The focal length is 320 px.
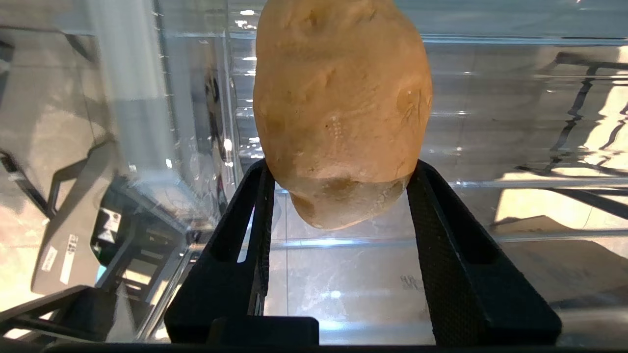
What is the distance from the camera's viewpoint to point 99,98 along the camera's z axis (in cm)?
101.7

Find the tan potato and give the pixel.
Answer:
[338,98]
